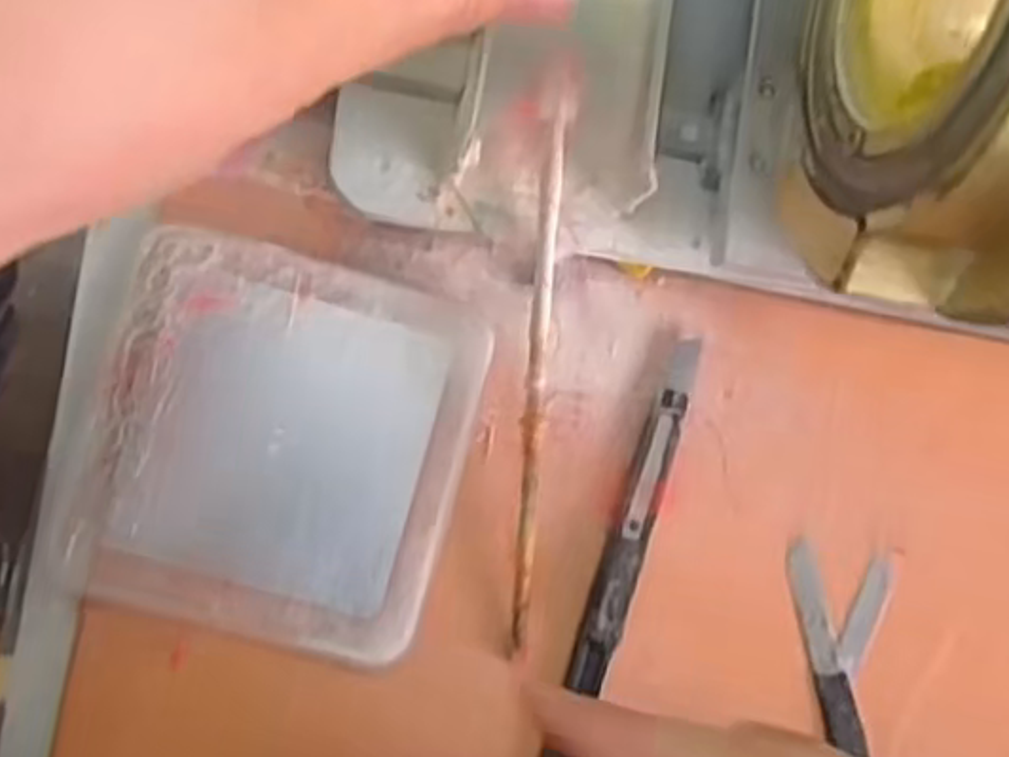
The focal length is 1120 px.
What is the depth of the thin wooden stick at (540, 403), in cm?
32.1
